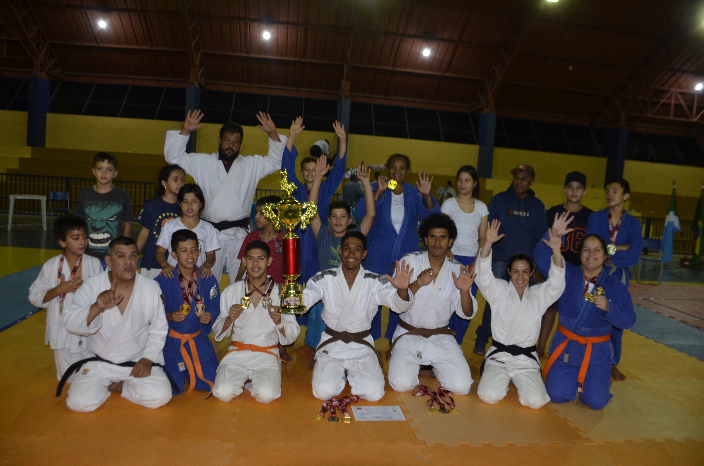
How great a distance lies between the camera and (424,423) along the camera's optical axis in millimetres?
3061

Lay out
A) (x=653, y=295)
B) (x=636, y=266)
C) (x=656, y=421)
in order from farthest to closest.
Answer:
(x=636, y=266) → (x=653, y=295) → (x=656, y=421)

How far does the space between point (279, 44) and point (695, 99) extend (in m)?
15.2

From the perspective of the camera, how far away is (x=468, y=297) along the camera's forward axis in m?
3.75

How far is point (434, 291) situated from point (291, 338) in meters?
1.28

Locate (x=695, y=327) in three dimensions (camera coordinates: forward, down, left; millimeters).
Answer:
(5828, 1222, -4429)

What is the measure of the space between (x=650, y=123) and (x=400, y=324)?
748 inches

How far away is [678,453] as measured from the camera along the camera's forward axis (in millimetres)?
2822

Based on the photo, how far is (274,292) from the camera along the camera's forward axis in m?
3.63

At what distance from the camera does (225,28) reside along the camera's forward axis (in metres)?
14.5

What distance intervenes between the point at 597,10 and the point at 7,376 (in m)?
16.5

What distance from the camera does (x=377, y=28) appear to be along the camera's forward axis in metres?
14.5

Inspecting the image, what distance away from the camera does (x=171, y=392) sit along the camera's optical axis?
127 inches

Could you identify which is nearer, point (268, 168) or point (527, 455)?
point (527, 455)

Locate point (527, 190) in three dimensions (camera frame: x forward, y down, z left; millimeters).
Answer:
(4652, -434, -1802)

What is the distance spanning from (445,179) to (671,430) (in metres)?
14.4

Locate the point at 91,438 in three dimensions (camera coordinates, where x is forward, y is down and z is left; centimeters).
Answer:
(266, 121, 154)

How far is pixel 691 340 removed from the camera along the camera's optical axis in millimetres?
5270

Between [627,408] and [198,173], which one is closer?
[627,408]

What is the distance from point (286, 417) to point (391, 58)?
14.4 m

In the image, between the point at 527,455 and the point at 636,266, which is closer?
the point at 527,455

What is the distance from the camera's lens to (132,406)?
10.2 feet

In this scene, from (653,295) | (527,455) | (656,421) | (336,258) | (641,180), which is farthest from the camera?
(641,180)
